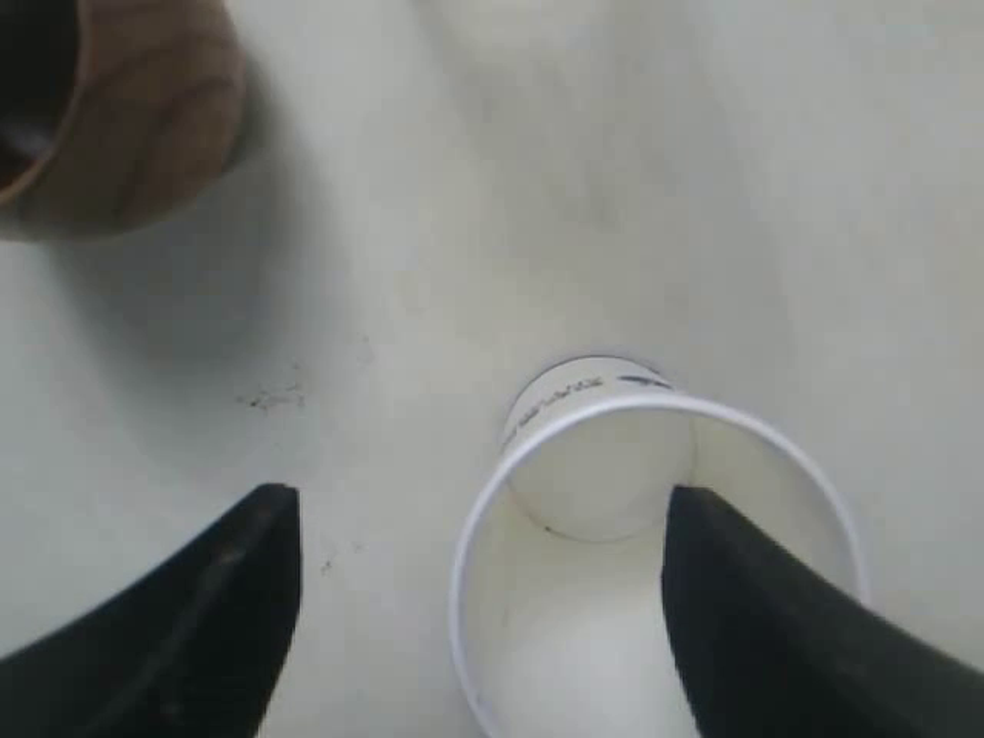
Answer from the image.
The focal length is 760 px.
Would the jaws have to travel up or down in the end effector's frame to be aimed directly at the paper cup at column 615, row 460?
It's down in the gripper's frame.
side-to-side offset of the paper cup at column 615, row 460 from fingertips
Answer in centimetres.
I'd say 3.6 centimetres right.
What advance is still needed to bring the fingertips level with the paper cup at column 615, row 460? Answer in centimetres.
Looks like 8.1 centimetres.
